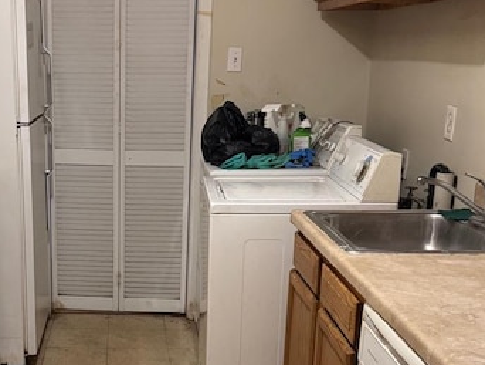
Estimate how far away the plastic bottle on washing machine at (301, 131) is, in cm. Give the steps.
Edge pixels: (302, 110), (300, 151)
Physical size ≈ 18.5 cm
Size in the image = sqrt((302 - 300)^2 + (151 - 110)^2) = 41 px
Focal length ≈ 850 px
Depth = focal length * physical size / size in the image = 850 * 18.5 / 41 = 383.5 cm
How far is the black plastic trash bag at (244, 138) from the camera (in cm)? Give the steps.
Edge pixels: (200, 141), (278, 141)
Physical size ≈ 35.6 cm
Size in the image = 278 - 200 = 78 px
Depth = focal length * physical size / size in the image = 850 * 35.6 / 78 = 387.9 cm
